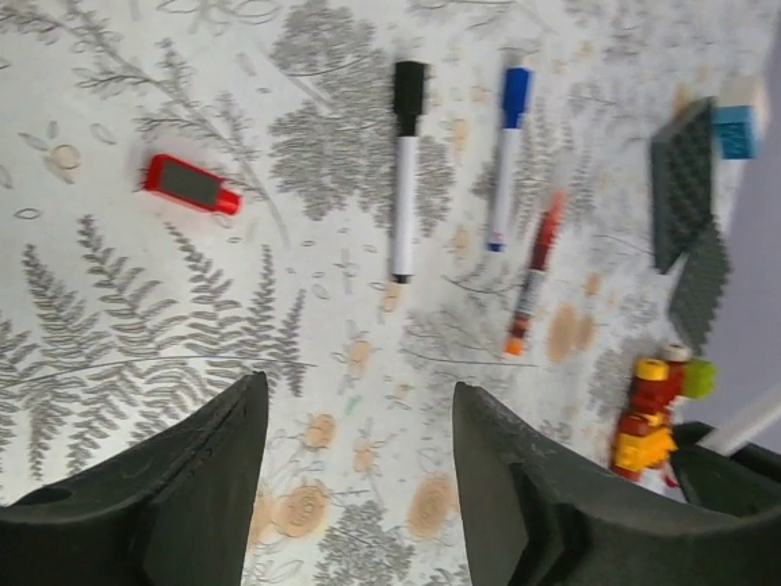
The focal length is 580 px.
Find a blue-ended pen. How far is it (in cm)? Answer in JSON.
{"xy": [515, 99], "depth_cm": 33.1}
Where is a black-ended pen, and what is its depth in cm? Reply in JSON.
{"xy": [406, 69], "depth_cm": 26.8}
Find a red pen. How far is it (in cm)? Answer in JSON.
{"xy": [531, 291], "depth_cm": 38.9}
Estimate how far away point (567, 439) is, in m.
0.486
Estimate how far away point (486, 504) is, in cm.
10.0
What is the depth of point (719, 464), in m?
0.227
